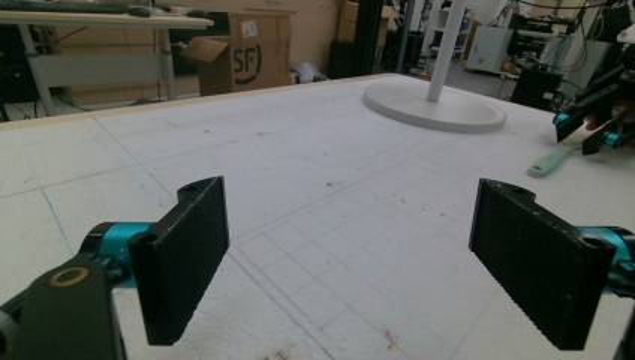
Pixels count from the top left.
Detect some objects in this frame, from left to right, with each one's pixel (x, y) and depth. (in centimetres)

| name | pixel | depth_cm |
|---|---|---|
| white desk | [47, 72] | 150.8 |
| brown cardboard box | [255, 54] | 188.4 |
| white desk | [349, 224] | 22.4 |
| white round stand | [454, 111] | 47.7 |
| gray metal cabinet | [490, 44] | 366.7 |
| light green brush | [550, 162] | 35.3 |

